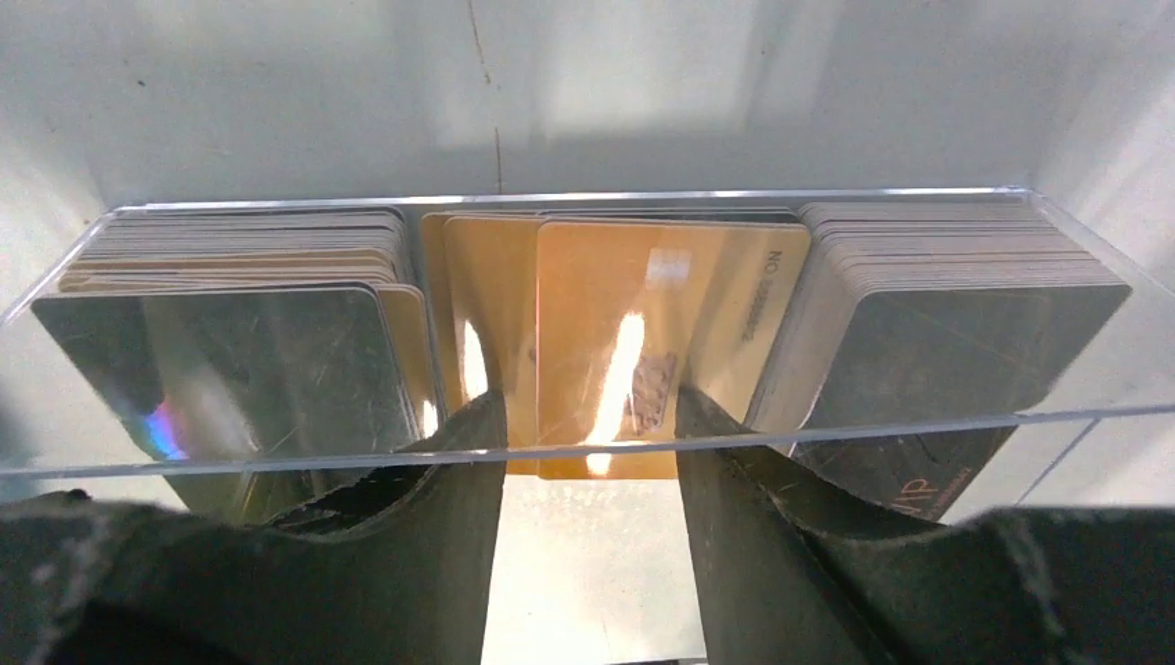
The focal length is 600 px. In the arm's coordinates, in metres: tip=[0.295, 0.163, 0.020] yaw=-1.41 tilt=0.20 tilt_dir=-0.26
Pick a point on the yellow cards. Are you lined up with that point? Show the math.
Yellow cards: pixel (651, 319)
Going straight down, the gripper lands at: (590, 403)
Gap right in the picture ≈ 0.015 m
Gap up in the picture ≈ 0.027 m
Picture right, in the arm's axes = (cos(yaw), sin(yaw)) = (cos(-1.41), sin(-1.41)) = (0.160, -0.987)
Picture up, in the arm's axes = (-sin(yaw), cos(yaw)) = (0.987, 0.160)
Move = gap right × picture right + gap up × picture up = 0.015 × (0.160, -0.987) + 0.027 × (0.987, 0.160) = (0.029, -0.010) m
Target = tip + move = (0.295, 0.163) + (0.029, -0.010) = (0.324, 0.153) m
Length of the move = √(0.029² + (-0.010)²) = 0.031 m
Lined up (within 0.02 m)? 0.031 ≥ 0.02, so no
